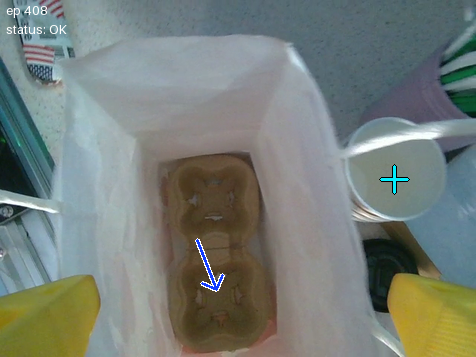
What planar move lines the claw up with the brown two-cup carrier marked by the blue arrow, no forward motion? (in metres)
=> left by 0.030 metres; down by 0.201 metres
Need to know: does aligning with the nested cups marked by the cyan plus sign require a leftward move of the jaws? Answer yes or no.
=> no
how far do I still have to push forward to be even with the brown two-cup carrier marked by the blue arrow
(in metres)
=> 0.189 metres
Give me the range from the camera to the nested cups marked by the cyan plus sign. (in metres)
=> 0.261 metres
